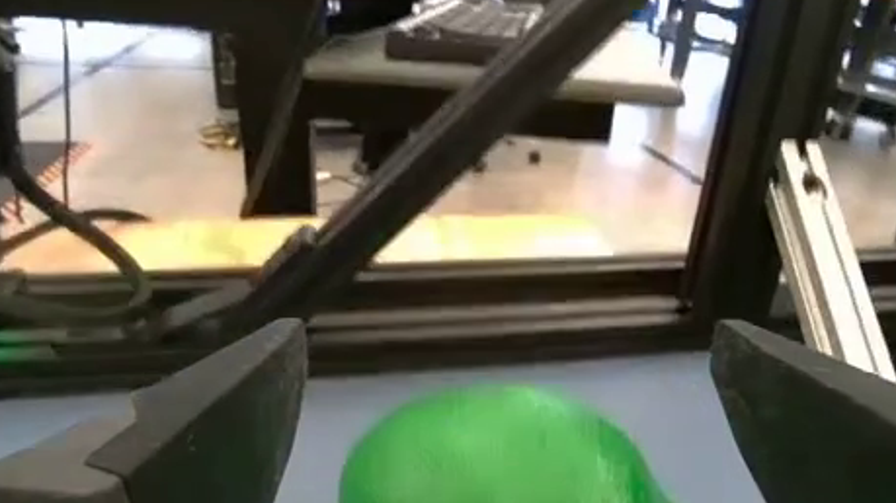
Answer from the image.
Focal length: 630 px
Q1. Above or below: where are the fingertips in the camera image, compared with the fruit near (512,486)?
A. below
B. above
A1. B

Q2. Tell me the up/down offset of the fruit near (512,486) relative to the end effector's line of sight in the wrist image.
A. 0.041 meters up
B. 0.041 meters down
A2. B

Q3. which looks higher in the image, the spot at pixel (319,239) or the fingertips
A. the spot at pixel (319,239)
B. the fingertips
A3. A

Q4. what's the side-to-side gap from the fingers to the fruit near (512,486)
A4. 0.004 meters to the right

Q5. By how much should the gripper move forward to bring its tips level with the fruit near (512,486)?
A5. 0.014 meters

